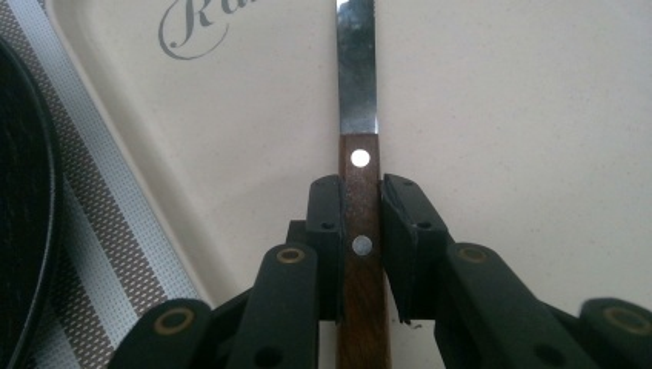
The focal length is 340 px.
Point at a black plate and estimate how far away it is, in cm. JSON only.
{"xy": [29, 172], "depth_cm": 10.5}
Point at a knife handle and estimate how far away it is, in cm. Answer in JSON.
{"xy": [363, 329], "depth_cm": 8.5}
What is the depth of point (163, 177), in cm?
12.0
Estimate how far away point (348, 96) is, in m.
0.10
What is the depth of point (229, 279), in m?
0.11
